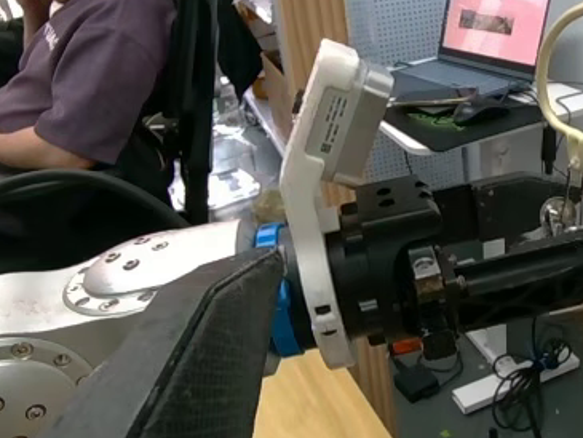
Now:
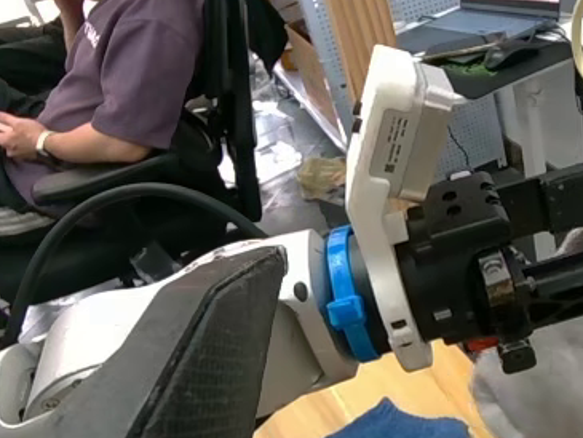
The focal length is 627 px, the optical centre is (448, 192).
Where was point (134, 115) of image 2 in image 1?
[82, 125]
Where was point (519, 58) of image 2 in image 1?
[489, 116]
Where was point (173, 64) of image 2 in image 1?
[131, 78]
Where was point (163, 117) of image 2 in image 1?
[113, 131]
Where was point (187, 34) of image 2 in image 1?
[151, 49]
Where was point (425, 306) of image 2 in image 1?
moved
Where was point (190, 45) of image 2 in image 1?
[153, 61]
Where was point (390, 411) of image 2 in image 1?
out of view
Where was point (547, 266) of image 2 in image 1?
moved
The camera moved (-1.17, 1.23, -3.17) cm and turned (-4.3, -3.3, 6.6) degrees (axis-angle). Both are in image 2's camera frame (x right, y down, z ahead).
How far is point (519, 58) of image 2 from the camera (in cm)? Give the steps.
Same point in image 1: (489, 116)
Lens distortion: small
Corrected for the turn = (489, 116) rotated by (4.3, 3.3, -6.6) degrees = (514, 61)
Parallax in x = 514 − 519 = -5 px, too small to triangulate
Depth ≈ 114.5 cm
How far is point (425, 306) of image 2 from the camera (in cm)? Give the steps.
Same point in image 1: it moved, so can't triangulate
Depth ≈ 22.0 cm
